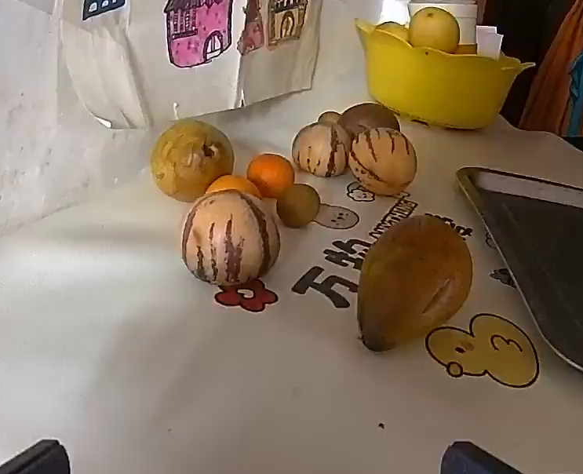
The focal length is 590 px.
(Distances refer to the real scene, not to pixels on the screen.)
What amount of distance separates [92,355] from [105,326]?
21 millimetres

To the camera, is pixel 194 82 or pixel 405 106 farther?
pixel 405 106

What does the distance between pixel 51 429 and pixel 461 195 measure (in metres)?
0.390

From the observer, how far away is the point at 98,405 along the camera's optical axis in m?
0.209

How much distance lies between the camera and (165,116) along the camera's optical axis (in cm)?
39.5

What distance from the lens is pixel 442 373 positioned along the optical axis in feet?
0.859

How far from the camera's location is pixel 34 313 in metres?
0.249

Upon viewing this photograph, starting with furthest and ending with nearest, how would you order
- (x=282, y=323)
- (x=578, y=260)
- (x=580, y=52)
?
(x=580, y=52) → (x=578, y=260) → (x=282, y=323)

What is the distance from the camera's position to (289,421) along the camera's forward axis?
21.9cm

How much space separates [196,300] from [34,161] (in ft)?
0.450

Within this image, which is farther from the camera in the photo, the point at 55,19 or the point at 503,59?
the point at 503,59

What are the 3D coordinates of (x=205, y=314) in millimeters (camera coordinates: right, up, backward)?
(-41, -37, -275)

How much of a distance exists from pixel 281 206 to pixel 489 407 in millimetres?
186

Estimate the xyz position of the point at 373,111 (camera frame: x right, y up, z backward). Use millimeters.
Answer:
(74, 114, -519)

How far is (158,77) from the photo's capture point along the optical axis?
38.8 cm

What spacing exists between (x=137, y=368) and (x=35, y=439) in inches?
2.18

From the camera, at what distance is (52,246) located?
0.302m

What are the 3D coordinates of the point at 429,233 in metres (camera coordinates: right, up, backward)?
(0.066, 0.002, -0.274)

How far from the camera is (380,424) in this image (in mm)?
225

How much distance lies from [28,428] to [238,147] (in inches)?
13.41

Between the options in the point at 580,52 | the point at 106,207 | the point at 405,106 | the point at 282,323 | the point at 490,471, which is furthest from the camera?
the point at 580,52

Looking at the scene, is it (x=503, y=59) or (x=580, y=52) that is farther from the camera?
(x=580, y=52)

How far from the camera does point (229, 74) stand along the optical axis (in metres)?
0.465
